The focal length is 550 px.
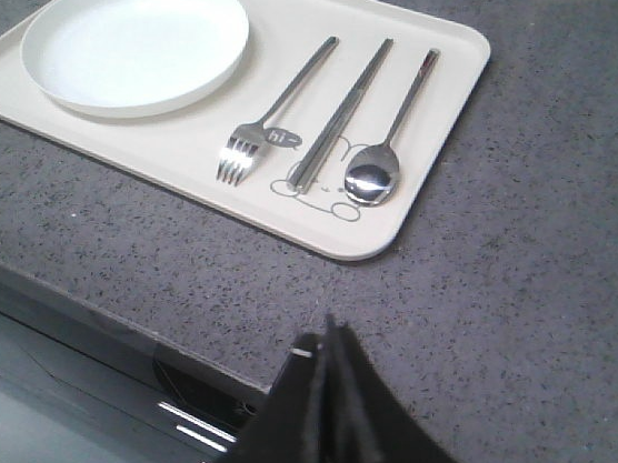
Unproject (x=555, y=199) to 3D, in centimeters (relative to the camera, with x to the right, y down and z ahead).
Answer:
(16.9, -2.2, 37.5)

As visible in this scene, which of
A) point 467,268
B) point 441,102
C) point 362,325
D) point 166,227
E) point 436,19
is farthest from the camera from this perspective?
point 436,19

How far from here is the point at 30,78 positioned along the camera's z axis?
43.0cm

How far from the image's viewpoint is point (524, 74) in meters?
0.454

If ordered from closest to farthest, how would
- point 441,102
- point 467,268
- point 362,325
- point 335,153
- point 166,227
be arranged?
point 362,325, point 467,268, point 166,227, point 335,153, point 441,102

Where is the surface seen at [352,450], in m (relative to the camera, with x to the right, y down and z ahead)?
(0.006, 0.029, 0.074)

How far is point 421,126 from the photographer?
416 millimetres

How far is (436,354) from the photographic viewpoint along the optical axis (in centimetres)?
31.1

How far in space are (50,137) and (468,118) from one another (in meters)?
0.314

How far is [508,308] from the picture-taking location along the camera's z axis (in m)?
0.327

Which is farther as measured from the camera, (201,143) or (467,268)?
(201,143)

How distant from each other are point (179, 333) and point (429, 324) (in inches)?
5.75

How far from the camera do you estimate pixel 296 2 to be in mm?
514

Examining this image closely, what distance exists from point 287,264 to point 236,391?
0.268 ft

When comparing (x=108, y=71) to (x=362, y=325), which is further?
(x=108, y=71)

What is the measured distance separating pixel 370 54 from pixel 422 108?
0.077 meters

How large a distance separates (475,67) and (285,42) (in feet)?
0.537

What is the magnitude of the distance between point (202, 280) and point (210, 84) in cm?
16.5

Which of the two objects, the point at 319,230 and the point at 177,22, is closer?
the point at 319,230

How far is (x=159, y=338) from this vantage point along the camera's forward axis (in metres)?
0.320

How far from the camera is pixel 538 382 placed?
0.986ft

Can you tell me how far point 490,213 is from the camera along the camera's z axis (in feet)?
1.209

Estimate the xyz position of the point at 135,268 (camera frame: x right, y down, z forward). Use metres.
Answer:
(-0.109, 0.023, 0.347)
